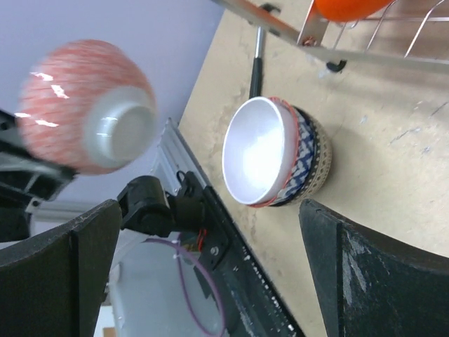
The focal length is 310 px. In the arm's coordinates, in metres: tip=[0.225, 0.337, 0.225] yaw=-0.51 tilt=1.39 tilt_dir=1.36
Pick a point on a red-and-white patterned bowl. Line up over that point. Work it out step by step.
Red-and-white patterned bowl: pixel (86, 111)
Where the gripper would land: (423, 233)
Offset right in the picture ~ -0.079 m
Offset up in the picture ~ 0.075 m
Picture right, in the arm's axes = (cos(yaw), sin(yaw)) = (cos(-0.51), sin(-0.51)) = (0.873, -0.488)
Picture up, in the arm's axes = (-sin(yaw), cos(yaw)) = (0.488, 0.873)
Move = offset right * picture right + offset up * picture up = -0.079 * (0.873, -0.488) + 0.075 * (0.488, 0.873) = (-0.032, 0.104) m
Target = tip + move = (0.225, 0.337) + (-0.032, 0.104) = (0.193, 0.441) m
Distance to move = sqrt((-0.032)**2 + 0.104**2) = 0.109 m
Lined up already (within 0.02 m)? 0.109 >= 0.02, so no
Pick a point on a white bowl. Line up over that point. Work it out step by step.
White bowl: pixel (260, 140)
Where the gripper would land: (423, 233)
Offset right in the picture ~ -0.122 m
Offset up in the picture ~ 0.117 m
Picture right, in the arm's axes = (cos(yaw), sin(yaw)) = (cos(-0.51), sin(-0.51)) = (0.873, -0.488)
Picture up, in the arm's axes = (-sin(yaw), cos(yaw)) = (0.488, 0.873)
Move = offset right * picture right + offset up * picture up = -0.122 * (0.873, -0.488) + 0.117 * (0.488, 0.873) = (-0.049, 0.162) m
Target = tip + move = (0.225, 0.337) + (-0.049, 0.162) = (0.176, 0.499) m
Distance to move = sqrt((-0.049)**2 + 0.162**2) = 0.169 m
Lined up already (within 0.02 m)? 0.169 >= 0.02, so no
